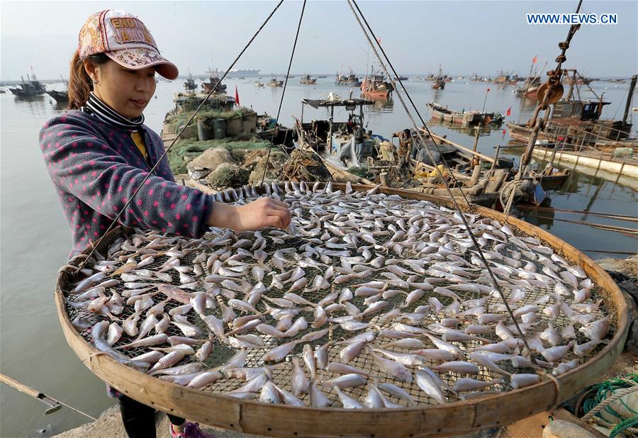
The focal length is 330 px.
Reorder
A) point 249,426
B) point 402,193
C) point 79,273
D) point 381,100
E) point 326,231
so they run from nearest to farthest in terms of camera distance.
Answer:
1. point 249,426
2. point 79,273
3. point 326,231
4. point 402,193
5. point 381,100

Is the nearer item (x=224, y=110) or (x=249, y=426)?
(x=249, y=426)

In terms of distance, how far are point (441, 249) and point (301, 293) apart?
1.14 metres

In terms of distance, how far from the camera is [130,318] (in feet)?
5.61

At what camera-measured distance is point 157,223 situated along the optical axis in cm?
179

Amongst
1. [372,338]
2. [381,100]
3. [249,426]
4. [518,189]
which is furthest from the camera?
[381,100]

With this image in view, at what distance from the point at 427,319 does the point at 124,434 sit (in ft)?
11.1

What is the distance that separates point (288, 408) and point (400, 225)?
77.9 inches

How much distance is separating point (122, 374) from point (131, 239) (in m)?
1.40

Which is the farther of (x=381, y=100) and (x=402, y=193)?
(x=381, y=100)

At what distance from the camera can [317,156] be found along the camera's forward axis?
10.7m

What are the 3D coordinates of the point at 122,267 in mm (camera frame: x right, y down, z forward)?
(-1241, 307, 2082)

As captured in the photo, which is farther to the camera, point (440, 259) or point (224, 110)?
point (224, 110)

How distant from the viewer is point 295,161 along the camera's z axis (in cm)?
862

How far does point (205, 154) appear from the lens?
11742 mm

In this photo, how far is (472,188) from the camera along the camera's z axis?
9758mm

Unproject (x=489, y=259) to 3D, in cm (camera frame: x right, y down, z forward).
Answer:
(126, 30, 242)

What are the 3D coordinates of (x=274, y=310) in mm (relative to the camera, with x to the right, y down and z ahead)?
(-239, 496, 1777)

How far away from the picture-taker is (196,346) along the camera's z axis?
1590 mm

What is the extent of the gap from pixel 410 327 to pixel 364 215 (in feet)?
4.63

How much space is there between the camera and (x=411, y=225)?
2857 mm

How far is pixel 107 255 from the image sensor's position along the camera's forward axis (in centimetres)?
231

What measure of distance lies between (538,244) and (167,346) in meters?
2.76
